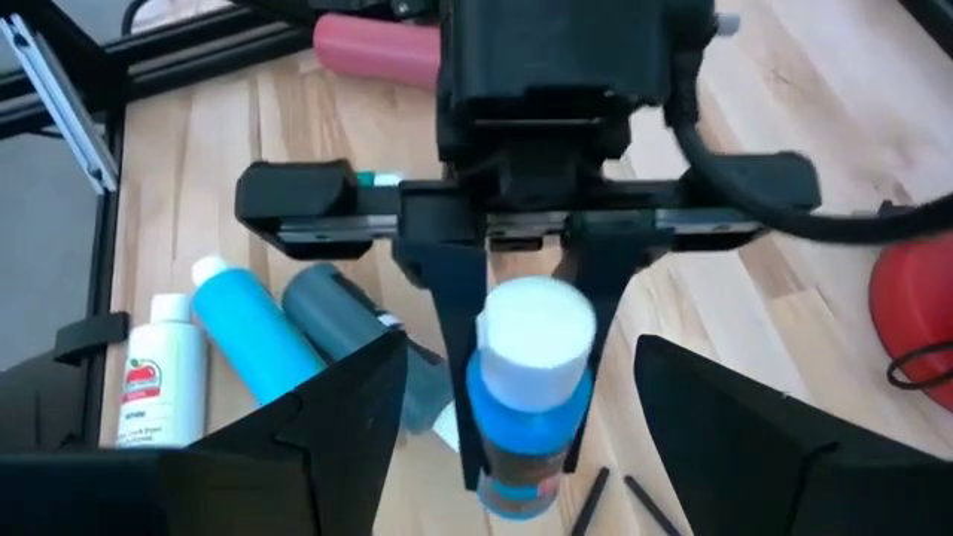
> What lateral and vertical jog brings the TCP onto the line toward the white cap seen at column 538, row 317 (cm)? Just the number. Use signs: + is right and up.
+0.4, +0.6
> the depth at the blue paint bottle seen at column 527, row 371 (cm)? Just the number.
10.4
